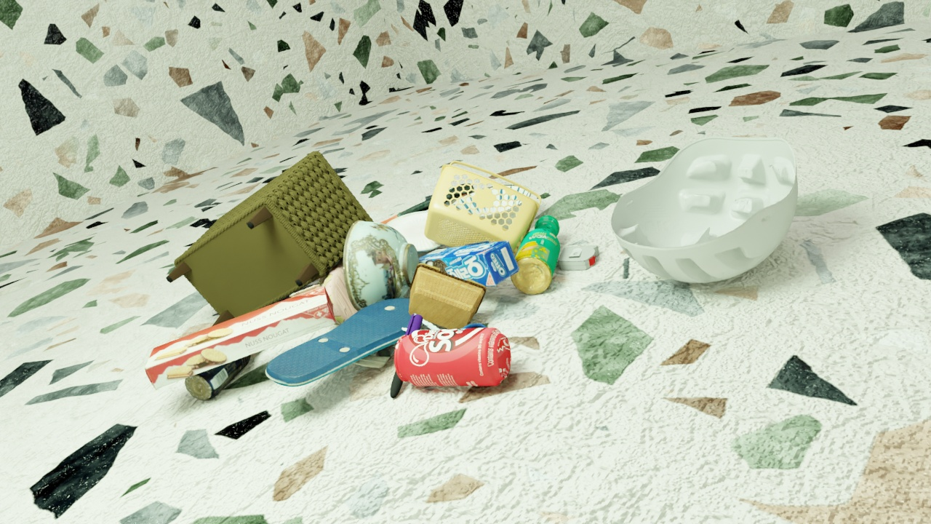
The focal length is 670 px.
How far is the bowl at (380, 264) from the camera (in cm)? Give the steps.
Endpoints: (360, 220), (360, 308)
True size ~ 15.0 cm
Size in pixels = 308 - 220 = 88 px
Distance from the camera = focal length * true size / size in pixels = 670 * 15.0 / 88 = 114.2 cm
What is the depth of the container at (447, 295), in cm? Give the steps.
Endpoints: (410, 287), (476, 312)
True size ~ 10.7 cm
Size in pixels = sqrt((476 - 410)**2 + (312 - 287)**2) = 71 px
Distance from the camera = focal length * true size / size in pixels = 670 * 10.7 / 71 = 101.0 cm
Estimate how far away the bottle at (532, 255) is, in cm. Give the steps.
Endpoints: (550, 215), (525, 293)
True size ~ 14.0 cm
Size in pixels = sqrt((550 - 525)**2 + (293 - 215)**2) = 82 px
Distance from the camera = focal length * true size / size in pixels = 670 * 14.0 / 82 = 114.4 cm
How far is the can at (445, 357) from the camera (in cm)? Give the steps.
Endpoints: (394, 358), (511, 356)
True size ~ 15.4 cm
Size in pixels = sqrt((511 - 394)**2 + (358 - 356)**2) = 117 px
Distance from the camera = focal length * true size / size in pixels = 670 * 15.4 / 117 = 88.2 cm
